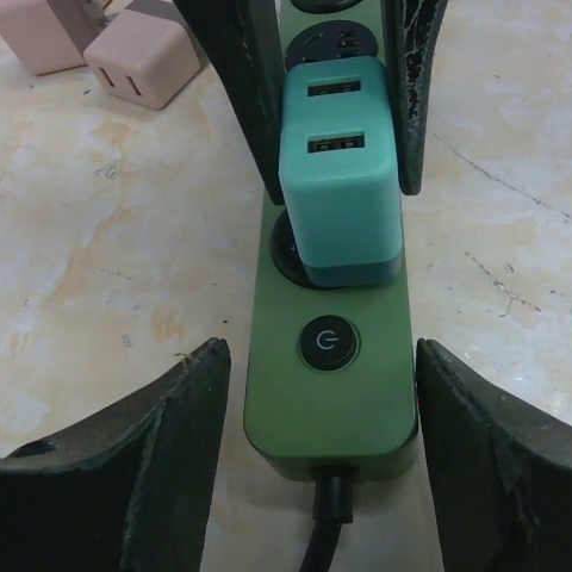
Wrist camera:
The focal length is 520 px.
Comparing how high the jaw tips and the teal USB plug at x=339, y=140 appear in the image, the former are lower.
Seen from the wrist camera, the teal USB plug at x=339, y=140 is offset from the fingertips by 0.4 centimeters to the right.
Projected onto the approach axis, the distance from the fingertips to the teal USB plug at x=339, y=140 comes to 1.6 centimeters.
